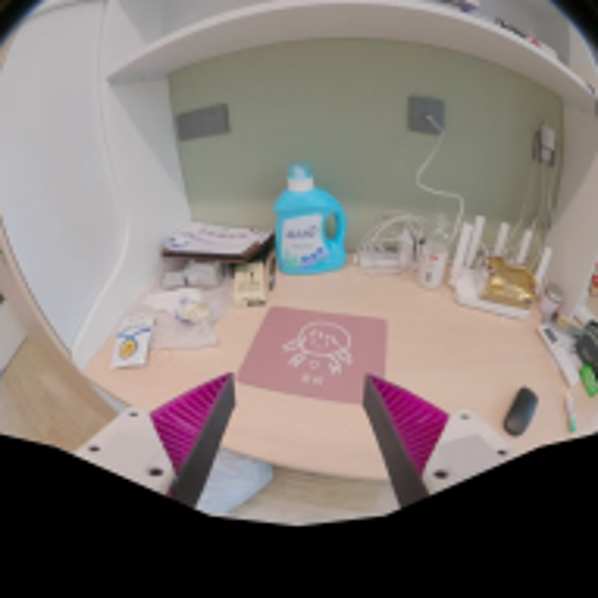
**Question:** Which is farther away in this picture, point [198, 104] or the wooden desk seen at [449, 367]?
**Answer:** Point [198, 104].

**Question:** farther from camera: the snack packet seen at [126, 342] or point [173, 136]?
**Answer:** Point [173, 136].

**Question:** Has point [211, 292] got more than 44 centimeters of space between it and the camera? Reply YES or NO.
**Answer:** YES.

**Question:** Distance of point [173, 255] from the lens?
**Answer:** 69 centimeters.

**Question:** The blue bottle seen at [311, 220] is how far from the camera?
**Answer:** 62 centimeters.

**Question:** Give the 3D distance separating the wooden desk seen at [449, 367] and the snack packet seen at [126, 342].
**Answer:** 68 centimeters.

